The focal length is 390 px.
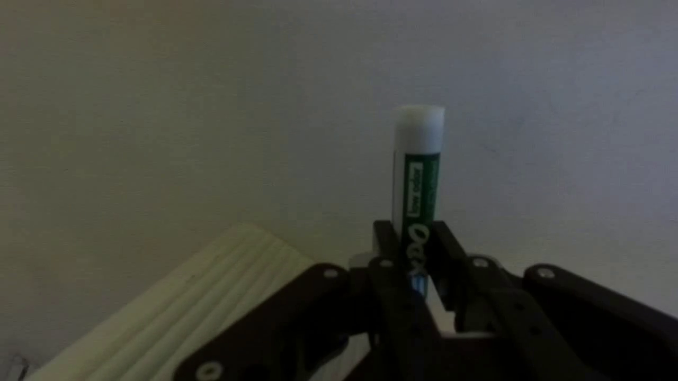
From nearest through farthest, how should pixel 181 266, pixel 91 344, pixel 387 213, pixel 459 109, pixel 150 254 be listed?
pixel 91 344 < pixel 181 266 < pixel 459 109 < pixel 387 213 < pixel 150 254

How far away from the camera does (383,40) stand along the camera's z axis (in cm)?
20.3

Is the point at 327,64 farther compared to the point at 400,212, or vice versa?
the point at 327,64

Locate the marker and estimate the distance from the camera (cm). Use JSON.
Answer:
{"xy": [421, 133], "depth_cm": 14.5}

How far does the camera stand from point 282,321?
0.320ft

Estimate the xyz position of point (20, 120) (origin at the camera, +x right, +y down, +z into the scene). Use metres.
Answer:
(-0.200, -0.046, 0.243)

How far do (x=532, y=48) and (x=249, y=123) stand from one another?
0.155 meters

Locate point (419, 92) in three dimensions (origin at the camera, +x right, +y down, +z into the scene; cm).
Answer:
(4.2, -5.4, 20.7)

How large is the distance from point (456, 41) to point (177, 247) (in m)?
0.208

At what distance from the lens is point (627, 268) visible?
0.219 m

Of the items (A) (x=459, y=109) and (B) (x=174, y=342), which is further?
(A) (x=459, y=109)

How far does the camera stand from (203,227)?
24.6 centimetres

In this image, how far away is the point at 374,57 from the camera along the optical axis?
206 millimetres

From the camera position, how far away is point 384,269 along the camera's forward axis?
0.124 metres

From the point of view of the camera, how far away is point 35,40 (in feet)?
0.750

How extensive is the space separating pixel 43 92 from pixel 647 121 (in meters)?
0.339

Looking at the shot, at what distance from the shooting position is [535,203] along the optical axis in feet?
0.707

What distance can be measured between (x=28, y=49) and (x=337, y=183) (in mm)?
200
